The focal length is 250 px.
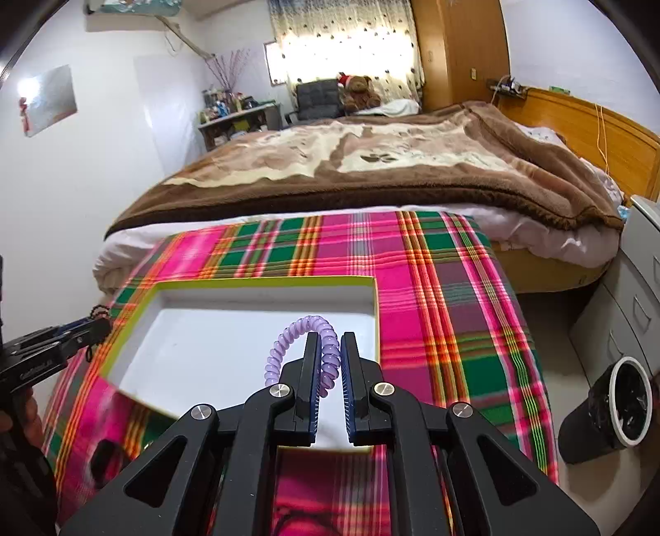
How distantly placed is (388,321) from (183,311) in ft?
0.784

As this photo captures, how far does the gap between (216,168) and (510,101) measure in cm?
186.5

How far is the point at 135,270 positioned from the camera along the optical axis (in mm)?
373

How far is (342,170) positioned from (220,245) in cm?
49.8

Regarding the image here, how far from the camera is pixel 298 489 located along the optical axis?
129 millimetres

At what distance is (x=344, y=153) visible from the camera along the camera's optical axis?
911 mm

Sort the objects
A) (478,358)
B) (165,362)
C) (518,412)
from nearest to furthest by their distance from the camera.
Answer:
(518,412)
(478,358)
(165,362)

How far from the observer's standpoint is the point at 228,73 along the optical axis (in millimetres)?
1869

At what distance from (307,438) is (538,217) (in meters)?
0.604

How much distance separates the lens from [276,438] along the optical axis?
6.1 cm

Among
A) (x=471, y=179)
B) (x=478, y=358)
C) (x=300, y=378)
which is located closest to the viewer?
(x=300, y=378)

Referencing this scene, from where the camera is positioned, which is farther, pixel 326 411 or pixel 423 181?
pixel 423 181

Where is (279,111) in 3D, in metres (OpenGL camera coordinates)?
(-0.483, 1.633, -2.100)

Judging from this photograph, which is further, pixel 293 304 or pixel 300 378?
pixel 293 304

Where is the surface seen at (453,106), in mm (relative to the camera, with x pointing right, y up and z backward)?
(869, 1176, -1307)

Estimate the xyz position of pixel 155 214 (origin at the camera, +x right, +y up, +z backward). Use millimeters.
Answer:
(-496, 180, -590)

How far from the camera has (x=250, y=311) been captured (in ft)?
0.853

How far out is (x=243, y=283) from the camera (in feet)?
0.839

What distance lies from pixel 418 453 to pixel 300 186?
0.536 m

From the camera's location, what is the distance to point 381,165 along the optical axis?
748 millimetres

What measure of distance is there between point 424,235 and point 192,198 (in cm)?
70.1

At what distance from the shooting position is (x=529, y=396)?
5.58 inches

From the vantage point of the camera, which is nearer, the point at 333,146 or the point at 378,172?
the point at 378,172
